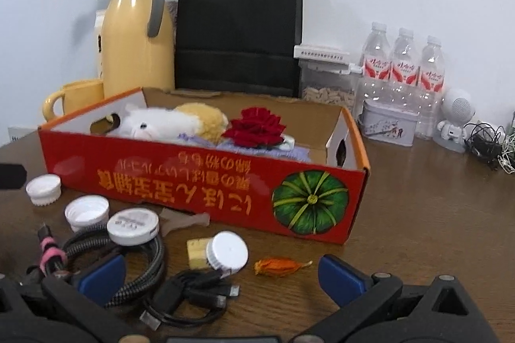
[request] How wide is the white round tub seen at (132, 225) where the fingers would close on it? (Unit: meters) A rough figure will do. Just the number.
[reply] 0.04
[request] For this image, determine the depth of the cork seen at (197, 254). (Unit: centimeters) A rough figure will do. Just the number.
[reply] 21
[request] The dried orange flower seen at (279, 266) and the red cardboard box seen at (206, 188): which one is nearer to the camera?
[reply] dried orange flower
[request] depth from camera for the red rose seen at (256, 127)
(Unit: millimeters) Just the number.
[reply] 277
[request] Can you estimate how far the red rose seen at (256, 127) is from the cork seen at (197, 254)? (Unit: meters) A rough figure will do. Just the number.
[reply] 0.14
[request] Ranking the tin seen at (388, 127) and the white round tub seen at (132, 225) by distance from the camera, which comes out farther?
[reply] tin
